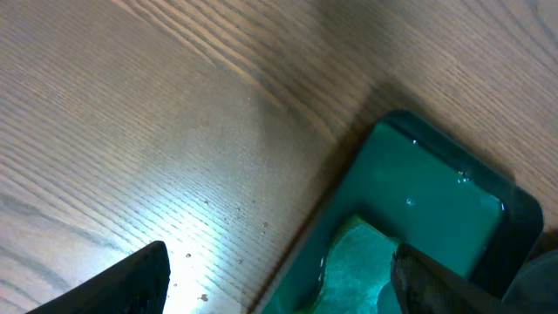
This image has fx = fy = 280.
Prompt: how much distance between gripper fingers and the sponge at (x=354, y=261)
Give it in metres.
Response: 0.179 metres

